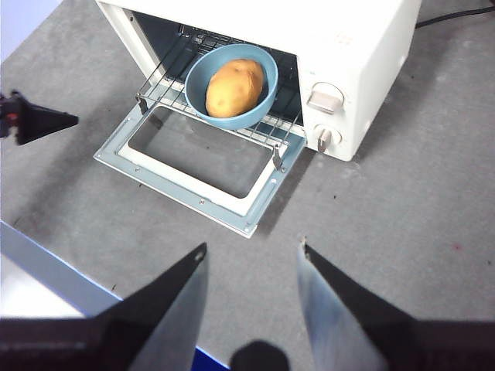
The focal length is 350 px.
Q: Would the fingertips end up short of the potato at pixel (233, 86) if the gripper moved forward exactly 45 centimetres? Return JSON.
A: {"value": false}
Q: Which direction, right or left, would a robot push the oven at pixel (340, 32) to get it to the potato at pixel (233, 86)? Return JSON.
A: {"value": "left"}
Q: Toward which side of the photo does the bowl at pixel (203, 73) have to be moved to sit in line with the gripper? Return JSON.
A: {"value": "right"}
